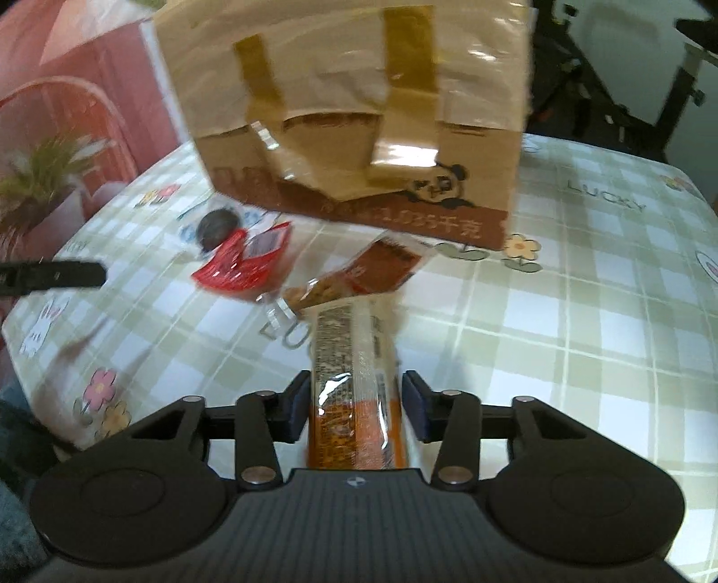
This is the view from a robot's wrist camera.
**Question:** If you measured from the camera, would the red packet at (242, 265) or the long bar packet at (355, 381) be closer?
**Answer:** The long bar packet.

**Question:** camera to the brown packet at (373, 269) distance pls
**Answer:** 22.8 centimetres.

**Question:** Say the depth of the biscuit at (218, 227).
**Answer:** 27.7 centimetres.

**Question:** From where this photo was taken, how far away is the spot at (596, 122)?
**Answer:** 79.0 centimetres.

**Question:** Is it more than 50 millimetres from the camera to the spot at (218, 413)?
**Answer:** Yes.

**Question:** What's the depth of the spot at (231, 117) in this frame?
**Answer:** 22.9 centimetres.

